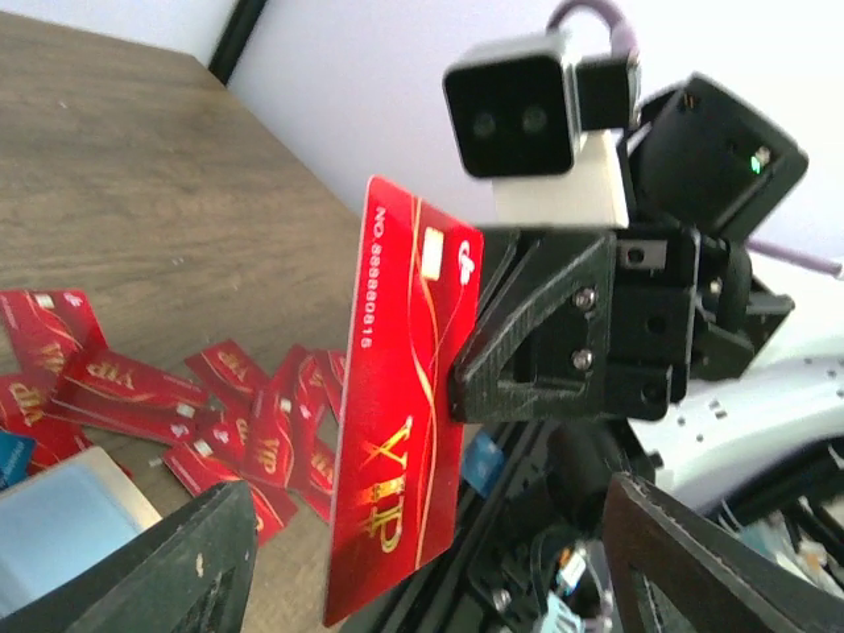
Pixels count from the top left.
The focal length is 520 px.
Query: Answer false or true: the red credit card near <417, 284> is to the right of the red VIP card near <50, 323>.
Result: True.
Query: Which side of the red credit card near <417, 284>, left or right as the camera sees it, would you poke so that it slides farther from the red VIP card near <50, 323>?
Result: Left.
